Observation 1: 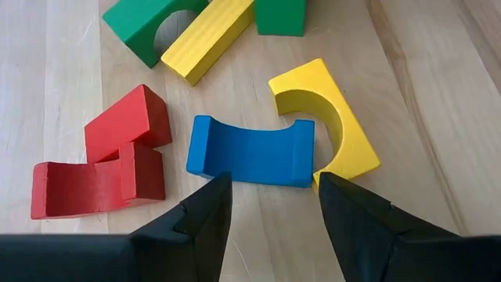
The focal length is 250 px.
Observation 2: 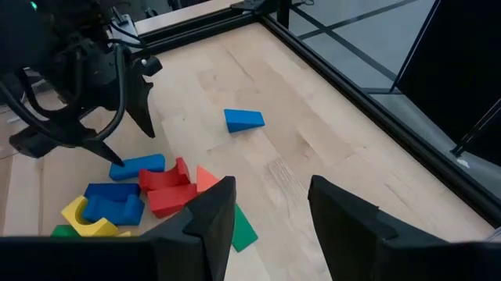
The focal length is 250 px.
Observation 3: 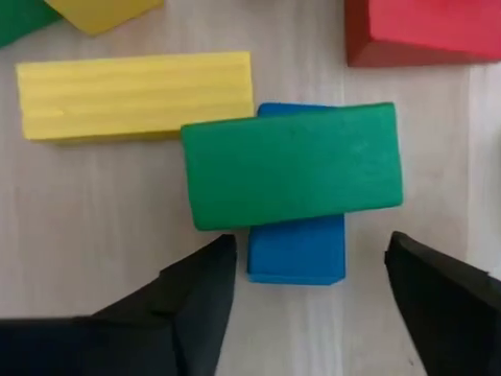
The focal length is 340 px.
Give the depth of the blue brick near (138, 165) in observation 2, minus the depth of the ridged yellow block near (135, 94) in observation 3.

25.1 cm

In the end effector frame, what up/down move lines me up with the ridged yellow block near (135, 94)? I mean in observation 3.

4.6 cm up

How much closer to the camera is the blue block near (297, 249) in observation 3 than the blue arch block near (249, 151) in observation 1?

3.7 cm

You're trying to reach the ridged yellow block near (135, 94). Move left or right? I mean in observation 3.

left

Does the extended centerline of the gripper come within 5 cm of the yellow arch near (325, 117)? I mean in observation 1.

yes

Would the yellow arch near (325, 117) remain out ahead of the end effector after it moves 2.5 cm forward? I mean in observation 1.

yes

